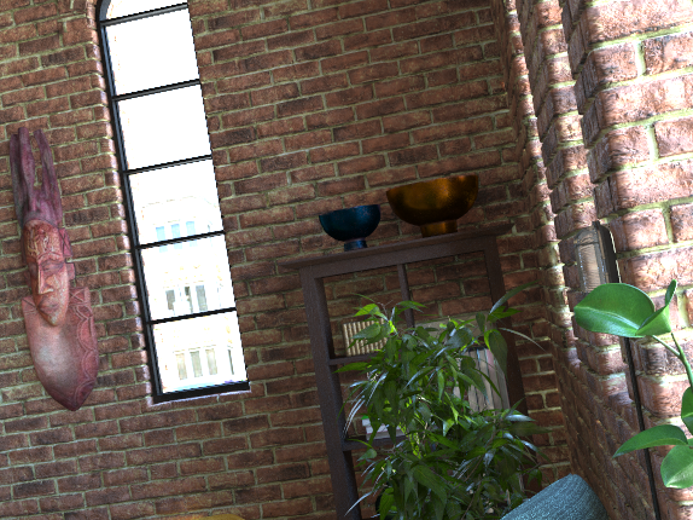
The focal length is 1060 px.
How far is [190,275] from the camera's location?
4.27 metres

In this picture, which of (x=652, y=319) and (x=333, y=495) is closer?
(x=652, y=319)

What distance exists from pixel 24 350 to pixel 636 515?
2.78m

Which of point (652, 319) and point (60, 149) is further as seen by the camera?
point (60, 149)

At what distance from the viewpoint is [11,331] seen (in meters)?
4.22

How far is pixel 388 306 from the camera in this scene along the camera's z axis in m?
4.05

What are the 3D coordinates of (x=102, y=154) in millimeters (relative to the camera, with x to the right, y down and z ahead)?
(-982, -424, 4202)

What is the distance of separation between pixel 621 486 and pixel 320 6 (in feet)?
7.79

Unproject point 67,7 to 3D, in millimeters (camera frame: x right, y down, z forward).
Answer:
(-1130, -1017, 4211)

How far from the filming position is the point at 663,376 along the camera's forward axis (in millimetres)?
1679

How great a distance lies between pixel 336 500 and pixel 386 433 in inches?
11.4

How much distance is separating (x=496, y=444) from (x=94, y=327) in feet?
6.52

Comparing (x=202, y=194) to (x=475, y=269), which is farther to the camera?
(x=202, y=194)

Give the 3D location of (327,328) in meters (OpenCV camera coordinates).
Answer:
(-0.07, 0.25, 3.88)

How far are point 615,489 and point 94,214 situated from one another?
244 cm

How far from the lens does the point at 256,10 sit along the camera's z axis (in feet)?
13.5

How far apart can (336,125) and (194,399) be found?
3.93 feet

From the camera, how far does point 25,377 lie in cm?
421

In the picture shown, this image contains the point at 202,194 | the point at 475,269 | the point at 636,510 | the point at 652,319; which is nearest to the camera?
the point at 652,319

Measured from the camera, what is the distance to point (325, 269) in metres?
3.73

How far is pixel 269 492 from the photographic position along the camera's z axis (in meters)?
4.09

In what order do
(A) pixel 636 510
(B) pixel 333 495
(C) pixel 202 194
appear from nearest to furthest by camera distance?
(A) pixel 636 510 < (B) pixel 333 495 < (C) pixel 202 194

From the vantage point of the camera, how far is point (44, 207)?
13.5ft
